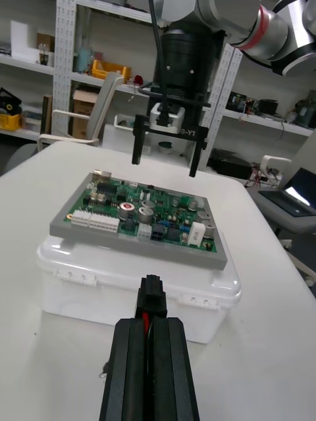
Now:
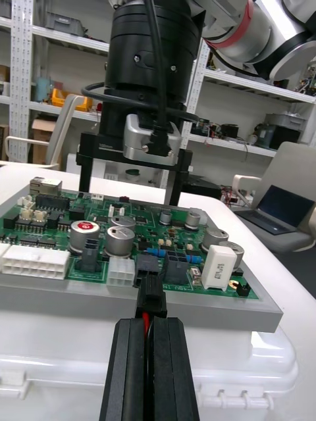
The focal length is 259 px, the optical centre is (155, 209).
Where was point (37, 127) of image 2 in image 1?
[78, 98]
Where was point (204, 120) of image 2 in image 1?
[241, 96]
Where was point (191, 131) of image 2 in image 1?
[227, 107]
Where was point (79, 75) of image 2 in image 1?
[118, 45]
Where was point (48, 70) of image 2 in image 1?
[89, 39]
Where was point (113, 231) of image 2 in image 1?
[142, 210]
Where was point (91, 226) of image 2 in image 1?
[130, 206]
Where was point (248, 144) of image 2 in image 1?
[285, 122]
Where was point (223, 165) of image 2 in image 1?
[257, 142]
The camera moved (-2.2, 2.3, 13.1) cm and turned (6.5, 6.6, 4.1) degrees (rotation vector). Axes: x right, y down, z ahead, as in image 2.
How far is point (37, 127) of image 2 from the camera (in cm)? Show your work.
Match in image 1: (78, 98)
Lens distortion: small
Corrected for the turn = (78, 98) rotated by (-6.5, -6.6, -4.1) degrees = (41, 134)
Parallax in y = 134 - 127 = 7 px, too small to triangulate
Estimated depth: about 228.6 cm
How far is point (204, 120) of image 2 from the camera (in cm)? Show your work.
Match in image 1: (241, 96)
Lens distortion: small
Corrected for the turn = (241, 96) rotated by (-6.5, -6.6, -4.1) degrees = (200, 128)
Parallax in y = 128 - 120 = 8 px, too small to triangulate
Estimated depth: about 259.0 cm
